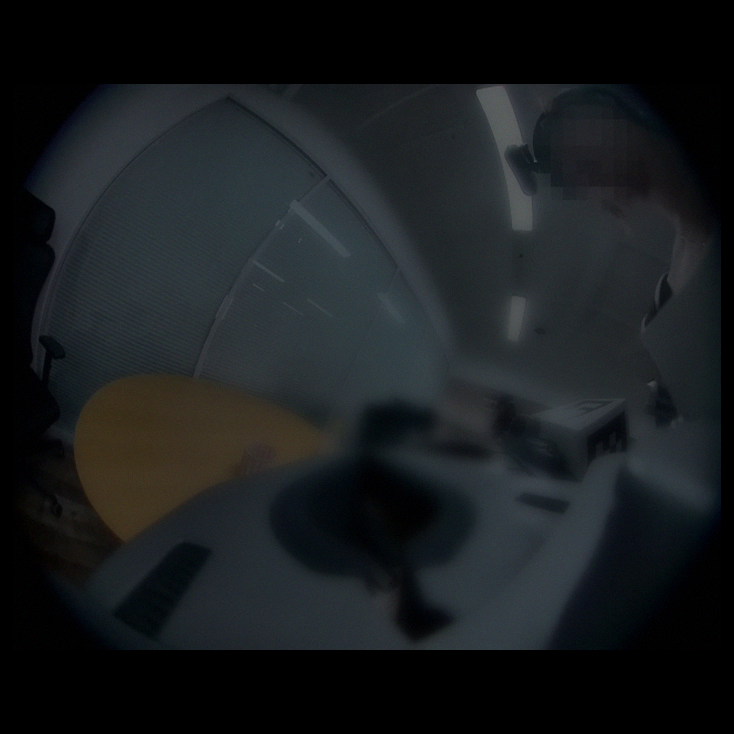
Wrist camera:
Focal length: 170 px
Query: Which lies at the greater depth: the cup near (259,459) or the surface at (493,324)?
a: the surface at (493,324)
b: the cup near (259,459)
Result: a
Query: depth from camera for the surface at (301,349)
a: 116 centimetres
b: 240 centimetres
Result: a
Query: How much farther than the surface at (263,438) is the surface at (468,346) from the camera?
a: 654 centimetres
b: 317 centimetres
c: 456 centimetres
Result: b
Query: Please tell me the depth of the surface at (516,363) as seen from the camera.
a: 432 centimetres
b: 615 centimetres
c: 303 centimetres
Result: c
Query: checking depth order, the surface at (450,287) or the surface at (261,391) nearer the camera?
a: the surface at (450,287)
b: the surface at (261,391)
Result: b
